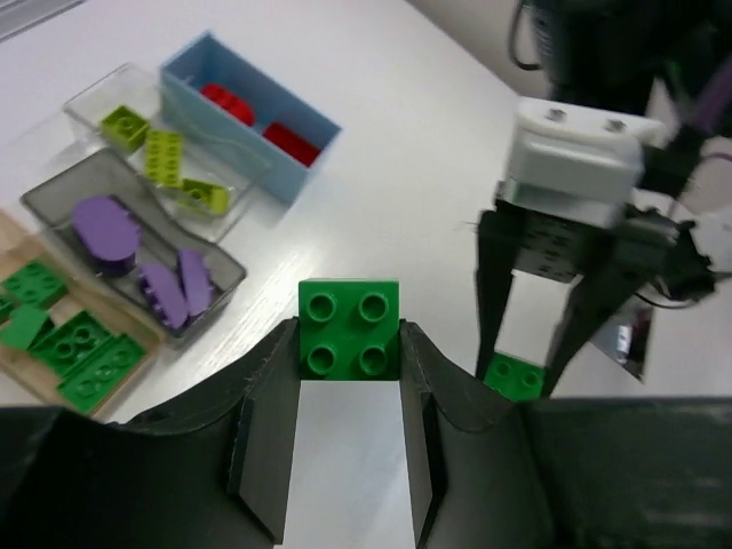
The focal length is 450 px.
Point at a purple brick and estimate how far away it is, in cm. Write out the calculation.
Location: (191, 268)
Opposite edges: (187, 248), (203, 312)
Span in pixels = √((203 − 187)² + (312 − 248)²) = 66 px
Real span ≈ 6.0 cm
Distance = focal length × real span / span in pixels = 450 × 6.0 / 66 = 40.9 cm
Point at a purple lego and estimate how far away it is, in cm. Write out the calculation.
Location: (105, 229)
Opposite edges: (87, 199), (132, 268)
Span in pixels = √((132 − 87)² + (268 − 199)²) = 82 px
Real span ≈ 6.8 cm
Distance = focal length × real span / span in pixels = 450 × 6.8 / 82 = 37.3 cm
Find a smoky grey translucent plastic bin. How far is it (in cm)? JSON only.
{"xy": [103, 174], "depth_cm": 38.6}
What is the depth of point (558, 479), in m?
0.03
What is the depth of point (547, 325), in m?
0.58
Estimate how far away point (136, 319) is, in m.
0.37
